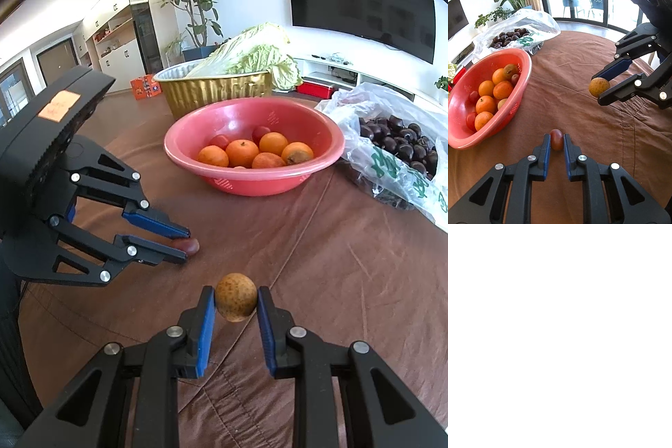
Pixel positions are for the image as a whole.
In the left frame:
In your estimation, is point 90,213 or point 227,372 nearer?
point 227,372

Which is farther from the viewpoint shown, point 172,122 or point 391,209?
point 172,122

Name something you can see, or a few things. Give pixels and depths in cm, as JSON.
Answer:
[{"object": "round tan speckled fruit", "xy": [236, 301], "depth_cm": 10.4}, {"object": "cabbage", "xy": [255, 57], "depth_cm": 23.8}, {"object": "gold foil tray", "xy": [214, 89], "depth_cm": 28.0}]

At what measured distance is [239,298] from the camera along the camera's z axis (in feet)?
0.341

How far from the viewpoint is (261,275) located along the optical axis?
16.2 cm

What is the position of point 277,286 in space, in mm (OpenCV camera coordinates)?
(41, 48, 154)

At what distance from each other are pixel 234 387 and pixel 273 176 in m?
0.152

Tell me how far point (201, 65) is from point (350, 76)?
6.515 ft

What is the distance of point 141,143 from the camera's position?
1.131ft

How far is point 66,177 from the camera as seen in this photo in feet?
0.395

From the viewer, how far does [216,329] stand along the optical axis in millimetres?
139

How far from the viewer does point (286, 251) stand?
17.2cm

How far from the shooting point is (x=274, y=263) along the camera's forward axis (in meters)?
0.167

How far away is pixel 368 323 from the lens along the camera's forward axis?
0.396 ft

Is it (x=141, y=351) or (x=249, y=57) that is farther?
(x=249, y=57)

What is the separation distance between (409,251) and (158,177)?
0.307m

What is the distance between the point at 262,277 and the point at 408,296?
0.137m

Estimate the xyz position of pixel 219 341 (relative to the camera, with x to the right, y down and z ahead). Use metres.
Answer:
(-0.004, 0.083, 0.132)
